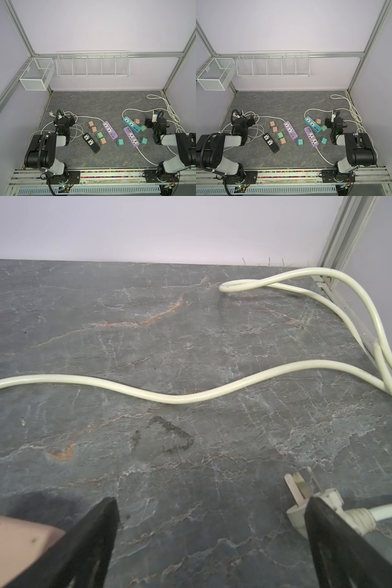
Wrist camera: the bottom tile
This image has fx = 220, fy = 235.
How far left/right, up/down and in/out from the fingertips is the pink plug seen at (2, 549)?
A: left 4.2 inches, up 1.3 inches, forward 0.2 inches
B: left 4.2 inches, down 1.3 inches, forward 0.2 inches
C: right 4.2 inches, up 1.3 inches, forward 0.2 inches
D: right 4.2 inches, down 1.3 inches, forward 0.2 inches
B: left 4.2 inches, down 1.3 inches, forward 0.2 inches
